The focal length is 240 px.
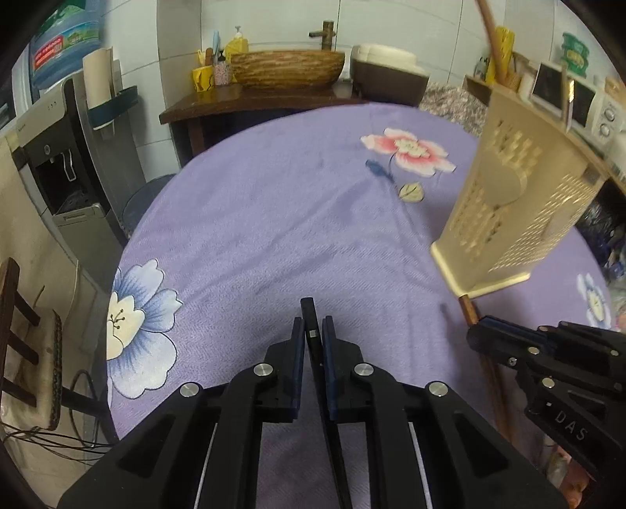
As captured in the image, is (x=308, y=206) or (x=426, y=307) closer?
(x=426, y=307)

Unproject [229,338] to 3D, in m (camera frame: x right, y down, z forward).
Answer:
(-0.054, 0.049, 0.143)

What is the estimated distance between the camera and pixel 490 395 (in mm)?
121

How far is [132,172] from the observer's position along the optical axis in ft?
2.109

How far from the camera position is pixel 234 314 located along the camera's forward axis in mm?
153

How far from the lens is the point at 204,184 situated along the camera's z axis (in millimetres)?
243

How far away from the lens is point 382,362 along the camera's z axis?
0.458ft

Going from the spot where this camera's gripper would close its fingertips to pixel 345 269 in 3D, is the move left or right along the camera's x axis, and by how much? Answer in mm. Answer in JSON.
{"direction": "right", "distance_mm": 25}

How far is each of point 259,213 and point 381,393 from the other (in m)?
0.187

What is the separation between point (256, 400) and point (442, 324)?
0.482ft

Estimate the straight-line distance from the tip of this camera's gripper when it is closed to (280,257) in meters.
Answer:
0.072

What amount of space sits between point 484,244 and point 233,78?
1.010 metres

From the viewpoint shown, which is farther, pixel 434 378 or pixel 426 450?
pixel 434 378

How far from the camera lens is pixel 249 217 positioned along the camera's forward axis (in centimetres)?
21.2

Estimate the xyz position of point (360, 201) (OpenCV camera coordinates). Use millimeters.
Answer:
(47, -62, 235)

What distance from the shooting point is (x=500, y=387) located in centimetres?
11.8

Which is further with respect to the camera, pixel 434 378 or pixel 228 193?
pixel 228 193

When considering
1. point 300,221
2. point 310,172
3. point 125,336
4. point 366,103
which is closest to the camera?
point 125,336

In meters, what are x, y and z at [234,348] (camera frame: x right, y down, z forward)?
(-0.050, 0.054, 0.139)

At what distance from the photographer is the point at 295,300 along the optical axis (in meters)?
0.164

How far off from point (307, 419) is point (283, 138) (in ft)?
1.127

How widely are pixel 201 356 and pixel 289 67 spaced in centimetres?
70.9

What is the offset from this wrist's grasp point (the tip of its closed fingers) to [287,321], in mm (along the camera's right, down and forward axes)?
(-17, 3, 23)

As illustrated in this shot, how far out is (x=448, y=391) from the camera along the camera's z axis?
61mm

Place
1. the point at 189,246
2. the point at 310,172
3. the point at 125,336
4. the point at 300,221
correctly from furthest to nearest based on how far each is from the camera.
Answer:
1. the point at 310,172
2. the point at 300,221
3. the point at 189,246
4. the point at 125,336

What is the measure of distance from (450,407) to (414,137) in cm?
44.6

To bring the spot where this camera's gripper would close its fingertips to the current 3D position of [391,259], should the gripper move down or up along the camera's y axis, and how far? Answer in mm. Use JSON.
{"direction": "up", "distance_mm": 38}
